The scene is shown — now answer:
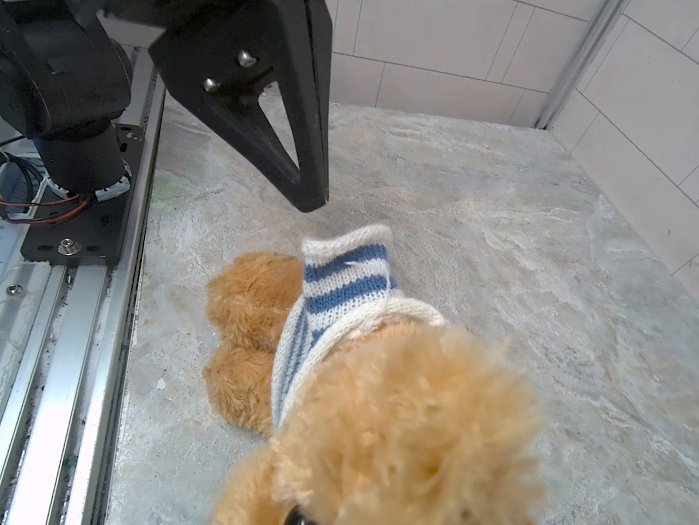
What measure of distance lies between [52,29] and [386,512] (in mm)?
367

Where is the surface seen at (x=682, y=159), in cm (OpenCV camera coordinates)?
(51.7, -14.7, 55.0)

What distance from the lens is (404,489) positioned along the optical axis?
74mm

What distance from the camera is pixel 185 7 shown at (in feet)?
0.482

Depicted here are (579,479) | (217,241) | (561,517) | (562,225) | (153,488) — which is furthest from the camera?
(562,225)

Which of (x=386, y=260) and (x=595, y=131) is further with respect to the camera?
(x=595, y=131)

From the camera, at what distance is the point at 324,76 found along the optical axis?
0.542ft

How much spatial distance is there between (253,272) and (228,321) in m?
0.037

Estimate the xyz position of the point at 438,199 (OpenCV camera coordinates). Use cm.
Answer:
(12.8, -8.0, 52.1)

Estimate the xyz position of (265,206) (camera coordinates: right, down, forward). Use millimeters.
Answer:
(-97, -58, 441)

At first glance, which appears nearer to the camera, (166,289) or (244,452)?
(244,452)

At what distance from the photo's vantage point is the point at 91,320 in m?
0.311

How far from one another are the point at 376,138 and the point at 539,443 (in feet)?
1.491

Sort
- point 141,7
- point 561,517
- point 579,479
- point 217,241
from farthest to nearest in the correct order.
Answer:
point 217,241 > point 579,479 > point 561,517 > point 141,7

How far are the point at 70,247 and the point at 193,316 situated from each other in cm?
11.9

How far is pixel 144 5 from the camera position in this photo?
14.0 centimetres

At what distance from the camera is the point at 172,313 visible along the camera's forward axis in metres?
0.330

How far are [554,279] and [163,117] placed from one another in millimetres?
551

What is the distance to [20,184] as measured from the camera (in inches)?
14.81

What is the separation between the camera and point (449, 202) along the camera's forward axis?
0.522 meters

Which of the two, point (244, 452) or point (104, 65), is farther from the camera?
point (104, 65)

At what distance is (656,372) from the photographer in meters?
0.395

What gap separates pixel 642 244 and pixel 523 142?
270 millimetres
